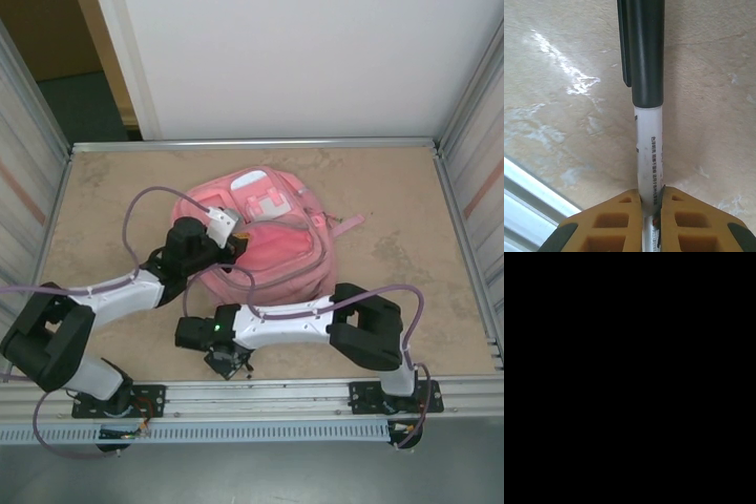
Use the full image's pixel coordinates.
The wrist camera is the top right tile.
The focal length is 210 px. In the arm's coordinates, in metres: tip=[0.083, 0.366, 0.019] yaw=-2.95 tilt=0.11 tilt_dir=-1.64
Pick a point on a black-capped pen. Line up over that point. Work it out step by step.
Black-capped pen: pixel (648, 58)
Spot straight below the gripper: (652, 186)
Error right in the picture ≈ -0.001 m
Error up in the picture ≈ 0.061 m
Picture right, in the arm's axes = (cos(yaw), sin(yaw)) = (cos(-2.95), sin(-2.95)) = (-0.982, -0.190)
Picture up, in the arm's axes = (-sin(yaw), cos(yaw)) = (0.190, -0.982)
Move = error right × picture right + error up × picture up = -0.001 × (-0.982, -0.190) + 0.061 × (0.190, -0.982) = (0.013, -0.060) m
Target = tip + move = (0.083, 0.366) + (0.013, -0.060) = (0.096, 0.306) m
Length of the move = √(0.013² + (-0.060)²) = 0.061 m
Lined up already (within 0.02 m)? 0.061 ≥ 0.02, so no
